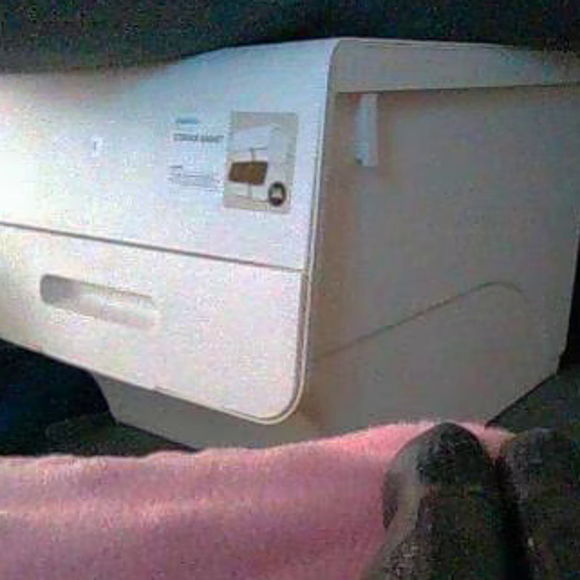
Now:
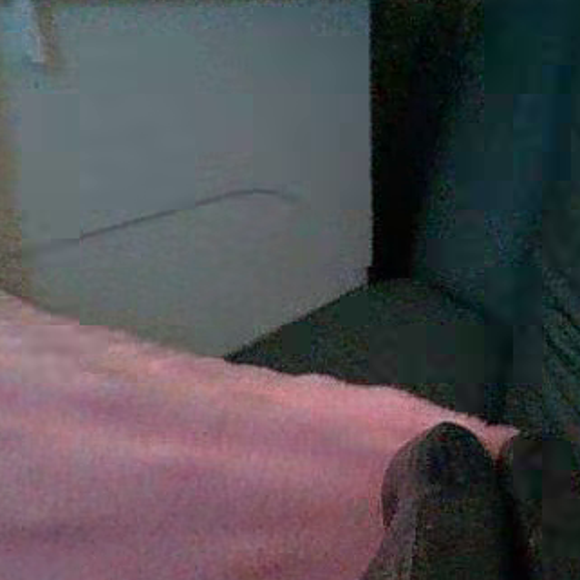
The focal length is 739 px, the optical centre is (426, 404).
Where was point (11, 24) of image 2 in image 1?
[357, 129]
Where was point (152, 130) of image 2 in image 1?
[436, 227]
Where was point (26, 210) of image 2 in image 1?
[338, 311]
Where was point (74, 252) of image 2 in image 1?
[364, 351]
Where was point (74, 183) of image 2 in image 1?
[376, 282]
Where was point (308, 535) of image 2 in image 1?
moved
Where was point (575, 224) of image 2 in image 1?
out of view
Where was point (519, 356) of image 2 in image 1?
out of view
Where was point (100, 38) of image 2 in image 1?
[414, 138]
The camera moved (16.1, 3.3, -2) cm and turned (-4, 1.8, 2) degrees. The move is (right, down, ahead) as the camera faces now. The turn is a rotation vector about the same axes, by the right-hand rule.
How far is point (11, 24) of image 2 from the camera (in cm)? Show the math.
In image 1: (357, 129)
Lens distortion: small
Corrected for the turn = (357, 129) rotated by (4, -1.8, -2) degrees = (320, 71)
Disparity in x = 320 - 11 = 309 px
Pixels from centre = 320 - 426 = -106 px
Depth = (focal length * move right - pixels from centre * move ahead) / disparity = (739 * 16.1 - (-106) * (-2)) / 309 = (11897.9 - 212) / 309 = 11685.9 / 309 = 37.8 cm
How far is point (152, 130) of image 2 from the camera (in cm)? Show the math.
In image 1: (436, 227)
Lens distortion: small
Corrected for the turn = (436, 227) rotated by (4, -1.8, -2) degrees = (406, 172)
Disparity in x = 406 - 152 = 254 px
Pixels from centre = 406 - 426 = -20 px
Depth = (focal length * move right - pixels from centre * move ahead) / disparity = (739 * 16.1 - (-20) * (-2)) / 254 = (11897.9 - 40) / 254 = 11857.9 / 254 = 46.7 cm
